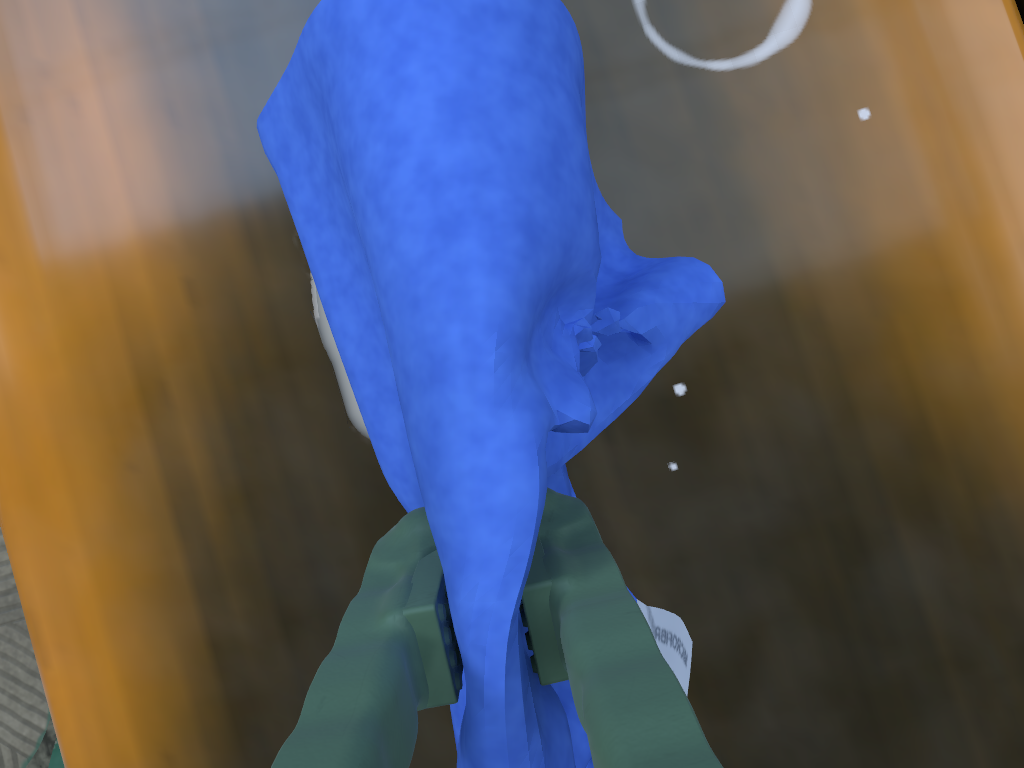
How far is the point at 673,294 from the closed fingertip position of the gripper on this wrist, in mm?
68

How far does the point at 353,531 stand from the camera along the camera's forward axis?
13.29 inches

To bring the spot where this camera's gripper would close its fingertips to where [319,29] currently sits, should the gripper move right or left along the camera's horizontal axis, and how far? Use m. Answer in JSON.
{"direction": "left", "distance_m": 0.029}

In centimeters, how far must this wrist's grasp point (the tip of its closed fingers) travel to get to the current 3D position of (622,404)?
4.4

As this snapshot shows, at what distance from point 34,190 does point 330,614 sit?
8.56 inches

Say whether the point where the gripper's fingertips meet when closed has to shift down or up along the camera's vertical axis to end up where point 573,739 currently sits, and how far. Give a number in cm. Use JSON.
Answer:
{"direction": "down", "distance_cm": 3.4}

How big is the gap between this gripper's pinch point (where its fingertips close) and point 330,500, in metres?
0.183

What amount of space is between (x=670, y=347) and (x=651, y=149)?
0.608ft

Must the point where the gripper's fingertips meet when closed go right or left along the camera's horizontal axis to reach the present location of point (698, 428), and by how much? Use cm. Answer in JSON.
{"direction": "right", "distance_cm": 8.0}

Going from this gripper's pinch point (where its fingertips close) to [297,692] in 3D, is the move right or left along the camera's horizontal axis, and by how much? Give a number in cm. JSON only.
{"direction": "left", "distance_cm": 8.2}

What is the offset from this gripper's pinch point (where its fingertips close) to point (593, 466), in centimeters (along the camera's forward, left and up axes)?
(16.5, -3.8, 0.2)

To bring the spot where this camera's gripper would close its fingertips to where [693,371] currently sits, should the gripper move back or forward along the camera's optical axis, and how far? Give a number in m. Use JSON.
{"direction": "forward", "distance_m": 0.166}

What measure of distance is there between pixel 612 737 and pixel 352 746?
32 mm

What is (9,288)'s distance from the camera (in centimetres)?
34.8

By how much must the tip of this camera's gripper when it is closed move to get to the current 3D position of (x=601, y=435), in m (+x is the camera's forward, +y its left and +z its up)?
(0.166, -0.041, 0.015)

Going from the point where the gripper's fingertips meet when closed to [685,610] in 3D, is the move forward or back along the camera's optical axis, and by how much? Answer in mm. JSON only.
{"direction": "forward", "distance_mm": 161}

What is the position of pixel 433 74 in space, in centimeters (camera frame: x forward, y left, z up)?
(13.2, 1.3, 4.9)

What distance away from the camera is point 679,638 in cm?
21.9

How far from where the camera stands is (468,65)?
133mm

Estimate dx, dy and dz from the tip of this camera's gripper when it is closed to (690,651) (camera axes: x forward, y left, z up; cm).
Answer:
(5.5, -5.3, -3.7)
